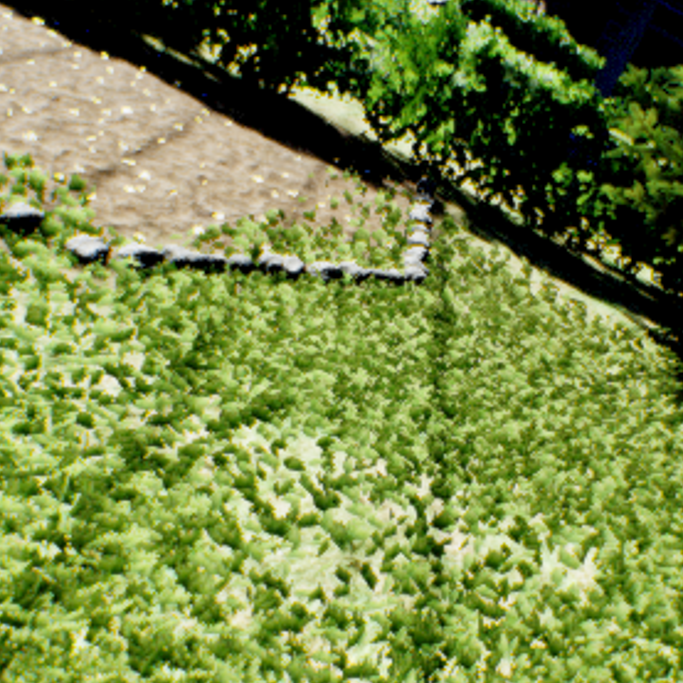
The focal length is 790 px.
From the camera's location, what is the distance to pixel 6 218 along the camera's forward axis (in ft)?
15.2

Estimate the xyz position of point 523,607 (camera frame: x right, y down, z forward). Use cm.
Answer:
(87, 126, 359)

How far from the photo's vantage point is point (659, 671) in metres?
3.62

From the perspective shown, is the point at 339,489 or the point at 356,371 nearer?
the point at 339,489

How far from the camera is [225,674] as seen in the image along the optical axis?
267cm

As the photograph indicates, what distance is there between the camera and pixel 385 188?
888 cm

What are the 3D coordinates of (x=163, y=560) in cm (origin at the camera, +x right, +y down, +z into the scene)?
(-65, 83, 299)

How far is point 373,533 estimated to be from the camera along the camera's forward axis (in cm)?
363

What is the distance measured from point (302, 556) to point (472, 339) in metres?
3.09

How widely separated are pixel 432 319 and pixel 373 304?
51 cm

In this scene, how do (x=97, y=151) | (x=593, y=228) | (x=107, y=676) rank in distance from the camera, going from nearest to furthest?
1. (x=107, y=676)
2. (x=97, y=151)
3. (x=593, y=228)

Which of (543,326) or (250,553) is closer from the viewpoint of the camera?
(250,553)

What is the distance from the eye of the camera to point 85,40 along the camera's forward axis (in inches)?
341

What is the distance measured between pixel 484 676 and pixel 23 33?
7.36 m

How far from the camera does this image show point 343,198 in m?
7.91

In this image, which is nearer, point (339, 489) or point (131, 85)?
point (339, 489)

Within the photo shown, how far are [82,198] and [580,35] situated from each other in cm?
3960

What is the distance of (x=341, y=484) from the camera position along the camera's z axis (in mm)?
3860

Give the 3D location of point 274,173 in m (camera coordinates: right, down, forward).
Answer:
(-0.58, -1.56, 7.63)

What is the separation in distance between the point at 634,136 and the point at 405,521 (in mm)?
5070

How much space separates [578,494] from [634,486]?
0.68m

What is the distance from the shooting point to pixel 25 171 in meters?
5.30

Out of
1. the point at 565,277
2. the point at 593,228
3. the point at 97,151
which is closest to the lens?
the point at 97,151
